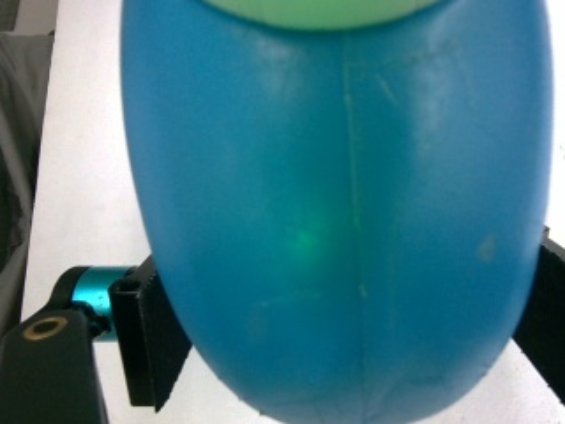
**What's farther from the viewpoint: point column 112, row 103 or point column 562, row 129?**
point column 112, row 103

